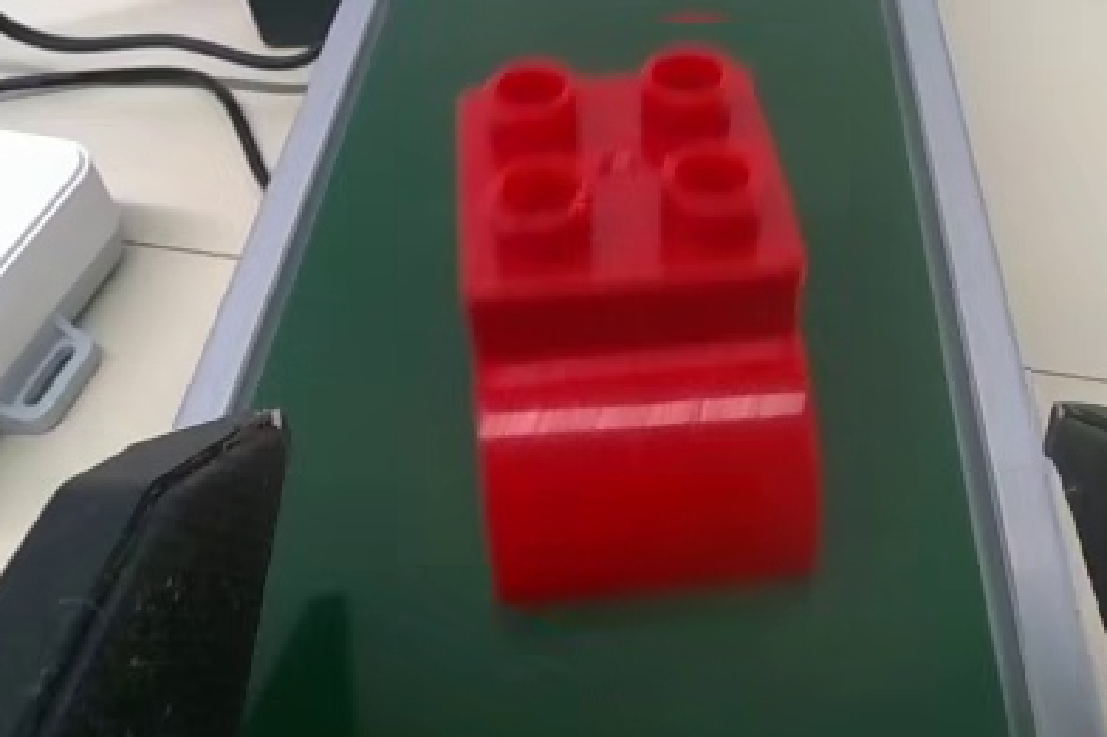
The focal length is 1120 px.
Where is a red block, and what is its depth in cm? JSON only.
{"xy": [636, 312], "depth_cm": 11.1}
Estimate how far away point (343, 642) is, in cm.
11.1
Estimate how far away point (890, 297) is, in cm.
14.4
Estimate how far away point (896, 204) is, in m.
0.156
